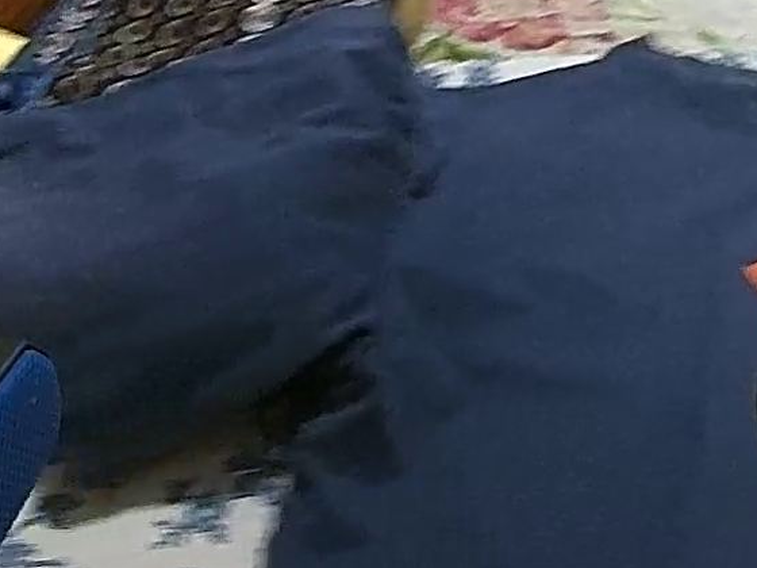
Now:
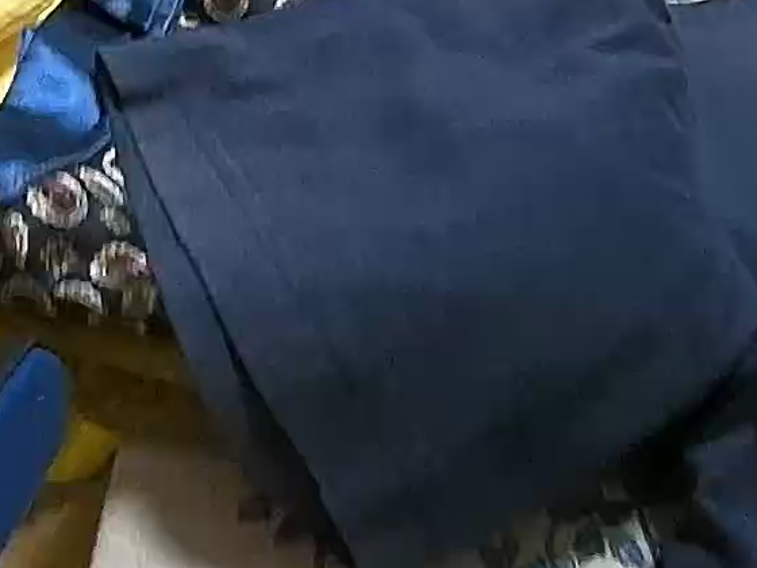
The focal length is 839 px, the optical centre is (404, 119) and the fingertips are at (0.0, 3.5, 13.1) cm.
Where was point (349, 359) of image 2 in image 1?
[60, 323]
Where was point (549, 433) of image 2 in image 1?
[181, 387]
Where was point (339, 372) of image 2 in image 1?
[52, 333]
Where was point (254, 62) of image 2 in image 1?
[75, 132]
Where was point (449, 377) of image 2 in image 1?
[116, 341]
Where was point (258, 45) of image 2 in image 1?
[82, 120]
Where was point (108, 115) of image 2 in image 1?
out of view
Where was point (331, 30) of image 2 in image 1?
[133, 109]
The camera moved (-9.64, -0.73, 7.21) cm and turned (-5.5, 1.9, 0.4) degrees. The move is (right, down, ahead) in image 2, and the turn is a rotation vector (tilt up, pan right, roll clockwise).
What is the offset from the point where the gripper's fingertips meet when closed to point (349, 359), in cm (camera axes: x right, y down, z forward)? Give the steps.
In image 1: (60, 323)
Lens distortion: too large to triangulate
Depth by eye ≈ 15.4 cm
Right of the camera = (x - centre x) * depth / focal length = (349 - 404) * 15.4 / 839 = -1.0 cm
Down from the camera = (y - centre y) * depth / focal length = (359 - 119) * 15.4 / 839 = 4.4 cm
Offset = (right, down, depth) - fingertips = (-1.0, 4.4, 15.4) - (0.0, 3.5, 13.1) = (-1.0, 0.9, 2.3) cm
Would closing now pinch that exact spot? no
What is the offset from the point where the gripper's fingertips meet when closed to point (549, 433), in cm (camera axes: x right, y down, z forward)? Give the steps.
In image 1: (181, 387)
Lens distortion: large, but it has little effect on this depth
Corrected for the turn = (181, 387) rotated by (5.5, -1.9, -0.4) degrees = (159, 304)
Shift in x = 159 - 549 = -390 px
Pixels from centre = 159 - 404 = -245 px
Depth = (focal length * move right - pixels from centre * move ahead) / shift = (839 * (-9.64) - (-245) * 7.21) / (-390) = (-8087.96 - (-1766.45)) / (-390) = -6321.51 / (-390) = 16.2 cm
Right of the camera ≈ 3.0 cm
Down from the camera ≈ 6.4 cm
Offset = (right, down, depth) - fingertips = (3.0, 6.4, 16.2) - (0.0, 3.5, 13.1) = (3.0, 2.9, 3.1) cm
Would closing now pinch that exact spot? no
